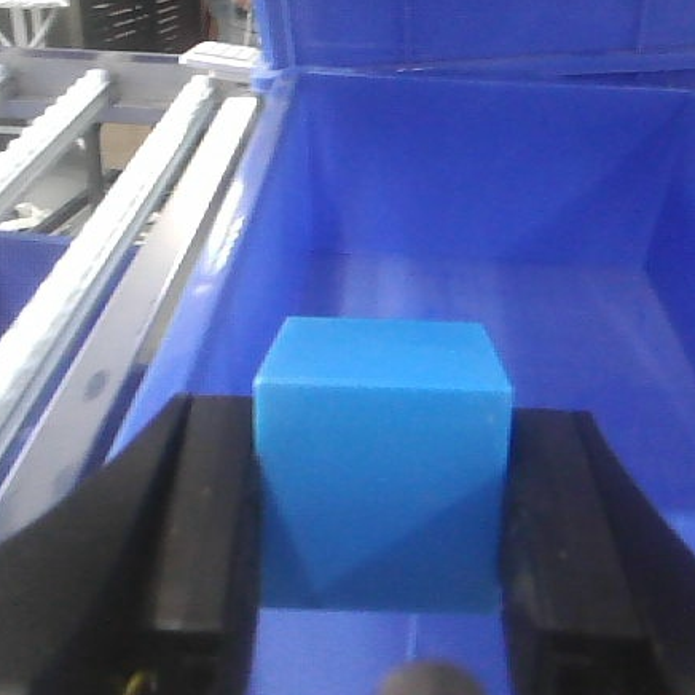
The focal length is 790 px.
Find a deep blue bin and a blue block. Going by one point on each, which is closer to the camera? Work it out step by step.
Deep blue bin: at (537, 247), depth ≈ 69.0 cm
Blue block: at (381, 469), depth ≈ 10.5 cm
Compare the depths: 10.5 < 69.0
Closer to the camera: blue block
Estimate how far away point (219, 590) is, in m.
0.08
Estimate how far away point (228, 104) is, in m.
0.96
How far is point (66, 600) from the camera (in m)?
0.07
